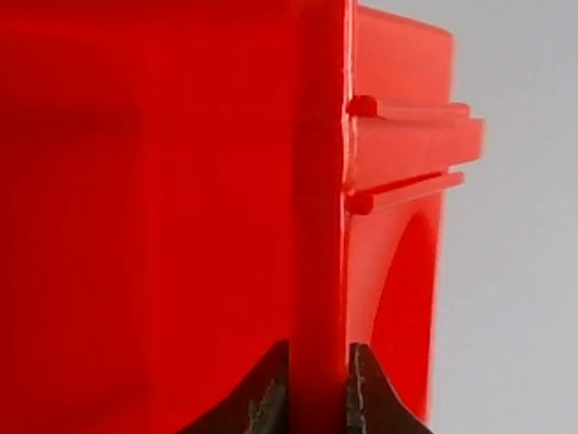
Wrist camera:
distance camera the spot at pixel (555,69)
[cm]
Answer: 50 centimetres
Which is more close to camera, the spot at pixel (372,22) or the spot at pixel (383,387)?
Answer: The spot at pixel (383,387)
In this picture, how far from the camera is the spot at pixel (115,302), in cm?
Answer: 22 centimetres
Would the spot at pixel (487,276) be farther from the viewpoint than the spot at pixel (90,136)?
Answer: Yes
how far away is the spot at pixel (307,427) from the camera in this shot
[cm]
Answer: 12 centimetres
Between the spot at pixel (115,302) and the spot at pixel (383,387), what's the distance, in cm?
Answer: 13 centimetres
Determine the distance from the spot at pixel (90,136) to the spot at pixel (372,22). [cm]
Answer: 10 centimetres
